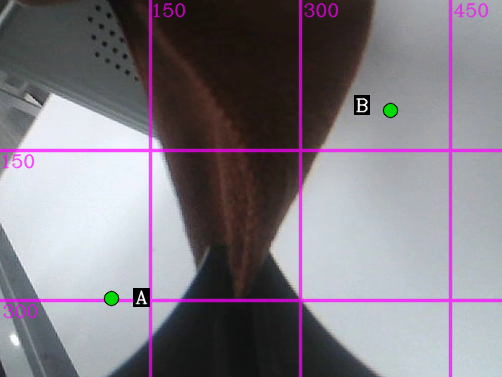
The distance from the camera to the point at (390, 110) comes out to 31 cm.
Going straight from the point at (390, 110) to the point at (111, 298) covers 27 cm.
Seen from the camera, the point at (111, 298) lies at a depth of 42 cm.
